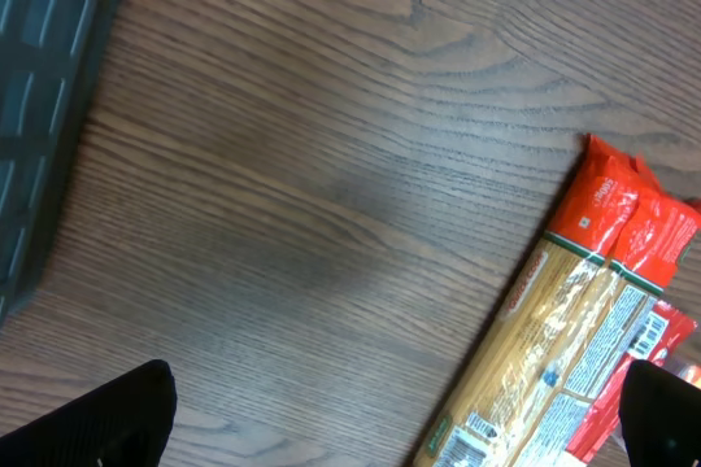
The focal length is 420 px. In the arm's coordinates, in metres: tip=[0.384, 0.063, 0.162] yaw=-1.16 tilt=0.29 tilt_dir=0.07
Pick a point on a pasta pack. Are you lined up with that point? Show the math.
Pasta pack: at (583, 324)
Spot straight below the gripper: (362, 238)
Gap right in the picture ~ 0.131 m
Gap up in the picture ~ -0.047 m
Picture right, in the arm's axes = (cos(yaw), sin(yaw)) = (cos(-1.16), sin(-1.16)) = (0.399, -0.917)
Picture up, in the arm's axes = (-sin(yaw), cos(yaw)) = (0.917, 0.399)
Move = gap right * picture right + gap up * picture up = 0.131 * (0.399, -0.917) + (-0.047) * (0.917, 0.399) = (0.009, -0.139) m
Goal = tip + move = (0.384, 0.063) + (0.009, -0.139) = (0.393, -0.076) m
Length of the move = sqrt(0.009**2 + (-0.139)**2) = 0.139 m
Lined up (within 0.02 m)? 0.139 >= 0.02, so no
